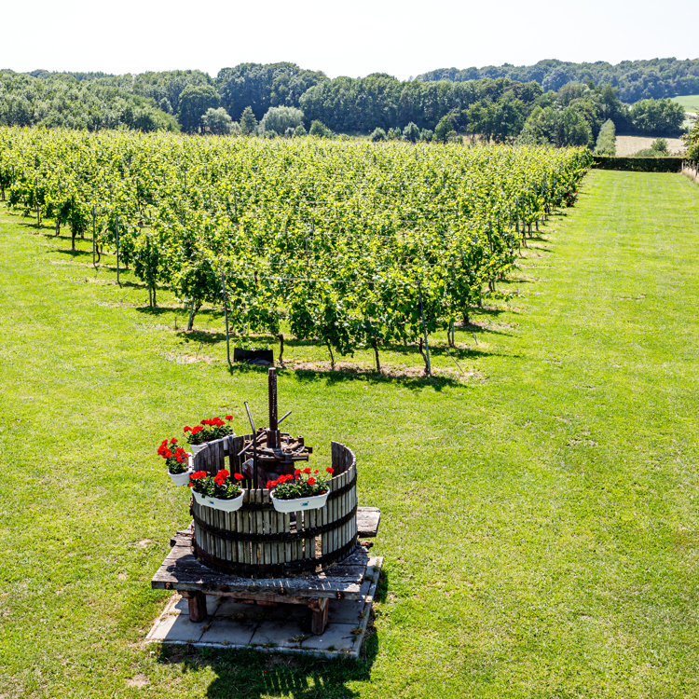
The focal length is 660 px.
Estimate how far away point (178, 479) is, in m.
7.68
